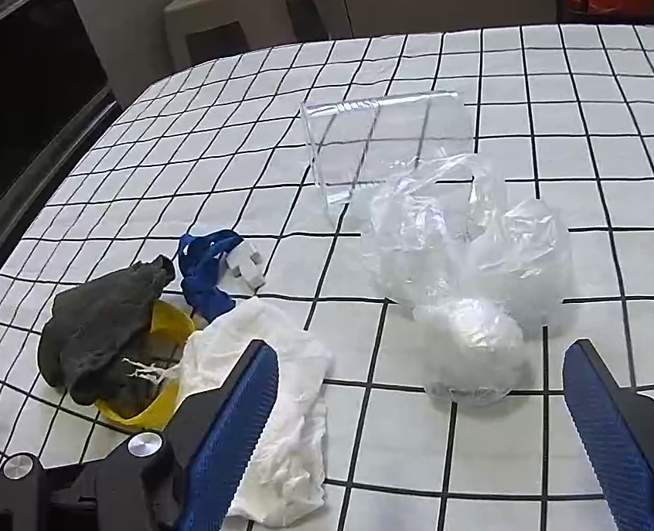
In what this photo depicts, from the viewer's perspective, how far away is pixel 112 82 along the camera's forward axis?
85.8 cm

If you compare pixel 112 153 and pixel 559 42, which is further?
pixel 112 153

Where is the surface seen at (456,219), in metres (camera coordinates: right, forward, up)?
(0.058, 0.209, 0.021)

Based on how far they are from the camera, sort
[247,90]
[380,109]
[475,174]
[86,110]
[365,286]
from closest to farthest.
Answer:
[475,174]
[365,286]
[380,109]
[247,90]
[86,110]

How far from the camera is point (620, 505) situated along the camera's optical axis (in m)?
0.066

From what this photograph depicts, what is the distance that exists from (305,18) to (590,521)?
1056mm

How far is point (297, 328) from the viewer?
235 mm

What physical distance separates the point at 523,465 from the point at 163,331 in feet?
0.618

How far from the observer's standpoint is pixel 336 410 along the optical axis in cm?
20.7

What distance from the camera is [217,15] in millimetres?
856

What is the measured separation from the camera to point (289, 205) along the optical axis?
0.315m

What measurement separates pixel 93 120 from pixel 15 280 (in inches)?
22.43

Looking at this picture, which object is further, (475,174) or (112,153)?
(112,153)

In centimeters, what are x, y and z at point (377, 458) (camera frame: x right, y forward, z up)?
(1.8, 18.7, -8.1)

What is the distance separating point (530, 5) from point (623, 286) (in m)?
1.014

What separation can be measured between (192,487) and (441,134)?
0.985 feet

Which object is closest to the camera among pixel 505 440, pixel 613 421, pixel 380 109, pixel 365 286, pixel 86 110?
pixel 613 421

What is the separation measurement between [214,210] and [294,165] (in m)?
0.067

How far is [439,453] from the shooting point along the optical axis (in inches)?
7.08

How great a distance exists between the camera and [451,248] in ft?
0.653

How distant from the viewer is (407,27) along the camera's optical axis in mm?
1080

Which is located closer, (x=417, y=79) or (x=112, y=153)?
(x=417, y=79)

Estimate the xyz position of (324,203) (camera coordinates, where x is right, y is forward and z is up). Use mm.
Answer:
(-2, 306, 40)
